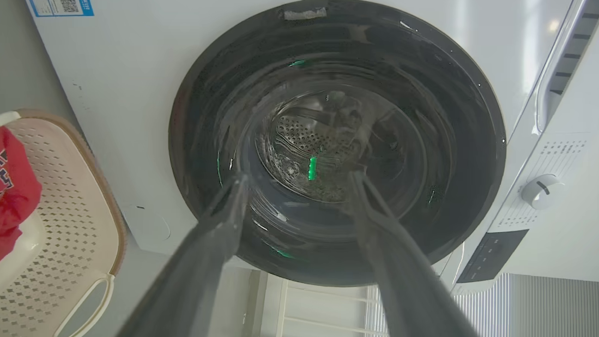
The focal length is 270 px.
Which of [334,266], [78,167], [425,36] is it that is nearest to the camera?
[425,36]

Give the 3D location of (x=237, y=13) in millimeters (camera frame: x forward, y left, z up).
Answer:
(338, 80, 199)

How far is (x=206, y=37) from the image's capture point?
36.1 centimetres

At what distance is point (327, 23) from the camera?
30.0 centimetres

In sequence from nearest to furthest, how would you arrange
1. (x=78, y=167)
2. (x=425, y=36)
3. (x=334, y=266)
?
(x=425, y=36) → (x=78, y=167) → (x=334, y=266)

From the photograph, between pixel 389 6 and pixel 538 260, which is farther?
pixel 538 260

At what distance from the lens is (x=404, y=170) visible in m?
0.429

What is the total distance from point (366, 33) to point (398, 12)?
0.044m

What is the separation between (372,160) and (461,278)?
35.3cm

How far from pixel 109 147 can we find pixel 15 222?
0.210 metres

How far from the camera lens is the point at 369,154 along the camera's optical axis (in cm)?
46.2

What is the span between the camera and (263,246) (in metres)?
0.524

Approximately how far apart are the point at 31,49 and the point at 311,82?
46.8 centimetres

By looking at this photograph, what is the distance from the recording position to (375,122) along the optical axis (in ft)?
1.345

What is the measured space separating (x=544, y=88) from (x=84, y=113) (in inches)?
28.49

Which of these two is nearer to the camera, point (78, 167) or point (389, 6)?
point (389, 6)

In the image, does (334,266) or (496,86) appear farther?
(334,266)

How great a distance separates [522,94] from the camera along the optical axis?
34.0cm

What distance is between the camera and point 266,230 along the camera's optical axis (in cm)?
52.3

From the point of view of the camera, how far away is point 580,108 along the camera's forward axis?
0.343 metres

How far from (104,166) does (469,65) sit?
2.105 feet

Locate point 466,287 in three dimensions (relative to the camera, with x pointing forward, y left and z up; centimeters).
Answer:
(59.4, -37.9, -27.1)

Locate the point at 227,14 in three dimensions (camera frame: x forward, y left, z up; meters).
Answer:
(0.341, 0.094, 0.200)
